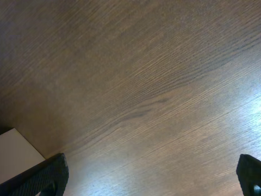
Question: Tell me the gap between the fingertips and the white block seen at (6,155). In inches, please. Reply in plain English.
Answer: The white block seen at (6,155) is 13.9 inches away.

